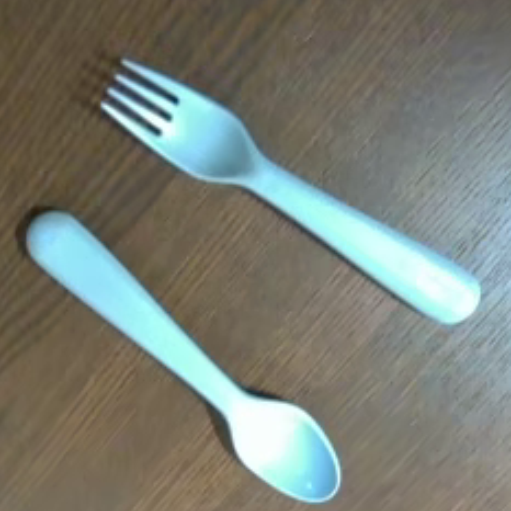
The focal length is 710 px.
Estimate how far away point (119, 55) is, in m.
0.246
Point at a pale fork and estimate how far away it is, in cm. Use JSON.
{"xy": [194, 132], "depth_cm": 25.1}
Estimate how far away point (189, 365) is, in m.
0.280
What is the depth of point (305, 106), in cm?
25.3
